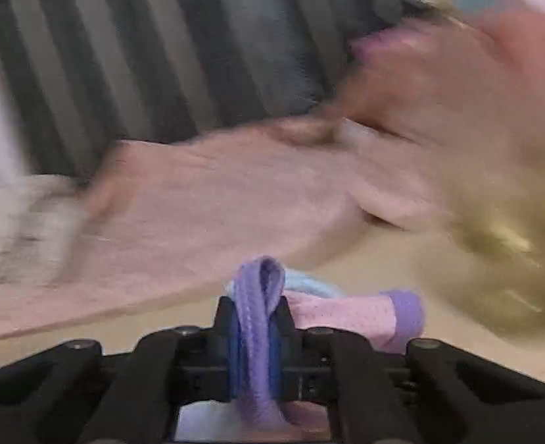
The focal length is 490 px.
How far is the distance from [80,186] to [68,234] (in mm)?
404

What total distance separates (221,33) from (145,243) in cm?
50.6

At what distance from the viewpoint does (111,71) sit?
911 millimetres

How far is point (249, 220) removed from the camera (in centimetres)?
51.8

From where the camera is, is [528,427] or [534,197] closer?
[528,427]

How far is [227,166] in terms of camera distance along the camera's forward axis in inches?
32.91

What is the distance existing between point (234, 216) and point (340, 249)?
7.89 inches

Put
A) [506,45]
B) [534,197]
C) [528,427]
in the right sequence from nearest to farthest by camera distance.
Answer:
[528,427], [534,197], [506,45]

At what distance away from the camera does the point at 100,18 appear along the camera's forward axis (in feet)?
2.89

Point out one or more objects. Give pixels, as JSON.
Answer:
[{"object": "woven purple binding", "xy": [263, 335]}]

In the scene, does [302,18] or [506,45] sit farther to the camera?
[302,18]

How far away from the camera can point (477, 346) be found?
0.716ft

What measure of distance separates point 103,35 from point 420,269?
828 mm

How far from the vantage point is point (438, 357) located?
85 mm

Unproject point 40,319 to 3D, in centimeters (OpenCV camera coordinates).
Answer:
(-23.9, 10.4, 46.3)

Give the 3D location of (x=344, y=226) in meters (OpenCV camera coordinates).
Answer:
(0.061, 0.004, 0.411)

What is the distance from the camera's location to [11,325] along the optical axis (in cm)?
47.3

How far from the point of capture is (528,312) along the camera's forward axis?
206mm
